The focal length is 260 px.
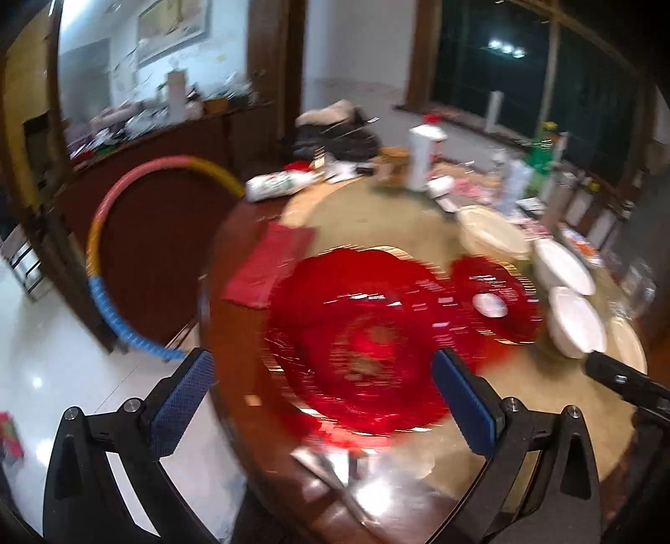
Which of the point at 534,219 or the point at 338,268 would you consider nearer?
the point at 338,268

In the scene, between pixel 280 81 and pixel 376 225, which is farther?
pixel 280 81

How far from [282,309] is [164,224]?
3.225ft

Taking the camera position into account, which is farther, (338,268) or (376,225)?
(376,225)

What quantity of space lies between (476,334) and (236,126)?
4.594ft

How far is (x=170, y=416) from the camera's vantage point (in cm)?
6.7

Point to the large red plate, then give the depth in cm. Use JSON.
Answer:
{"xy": [360, 339], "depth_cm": 25.8}

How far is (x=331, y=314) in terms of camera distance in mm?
272

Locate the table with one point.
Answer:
(524, 473)

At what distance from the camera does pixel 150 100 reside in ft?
2.503

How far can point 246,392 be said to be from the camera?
24.2cm

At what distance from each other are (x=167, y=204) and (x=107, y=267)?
1.205 feet

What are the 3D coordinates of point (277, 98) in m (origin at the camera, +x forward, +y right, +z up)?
(1.319, -0.281, 1.094)

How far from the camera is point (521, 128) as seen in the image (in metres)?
1.134

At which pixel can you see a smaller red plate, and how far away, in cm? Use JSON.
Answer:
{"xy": [515, 314], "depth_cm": 29.0}

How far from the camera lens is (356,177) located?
2.086 feet

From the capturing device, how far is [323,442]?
0.199 metres

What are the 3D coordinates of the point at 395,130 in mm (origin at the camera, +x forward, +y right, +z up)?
(1531, 504, 993)

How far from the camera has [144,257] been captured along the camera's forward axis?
89.6 centimetres

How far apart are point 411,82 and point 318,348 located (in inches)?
69.70
